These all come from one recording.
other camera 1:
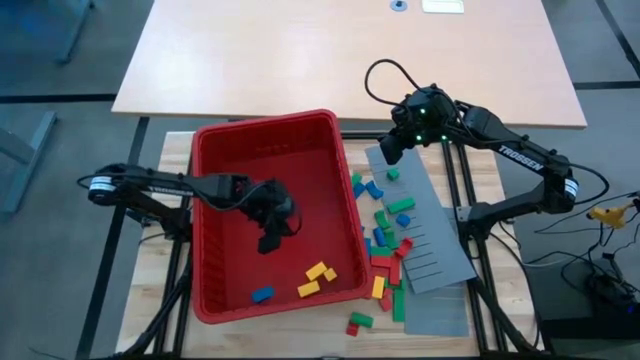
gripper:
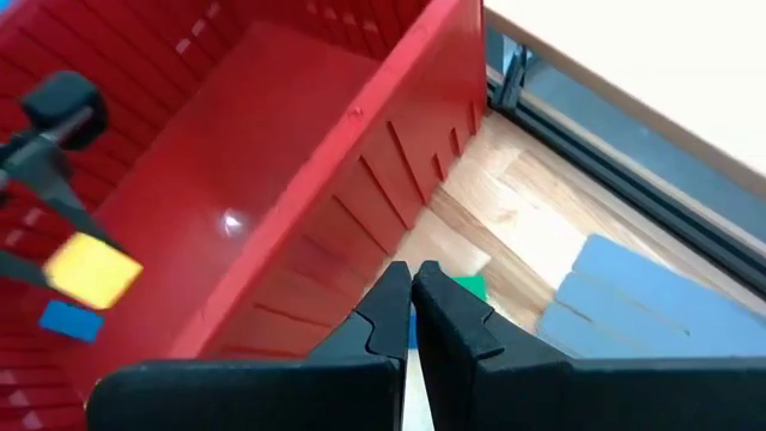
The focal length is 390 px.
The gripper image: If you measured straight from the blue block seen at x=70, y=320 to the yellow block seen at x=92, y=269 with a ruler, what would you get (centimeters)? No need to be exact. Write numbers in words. twenty-nine centimetres
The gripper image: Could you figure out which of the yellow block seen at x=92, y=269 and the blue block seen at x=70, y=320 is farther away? the blue block
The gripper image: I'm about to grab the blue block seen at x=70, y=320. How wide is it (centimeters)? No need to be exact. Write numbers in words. three centimetres
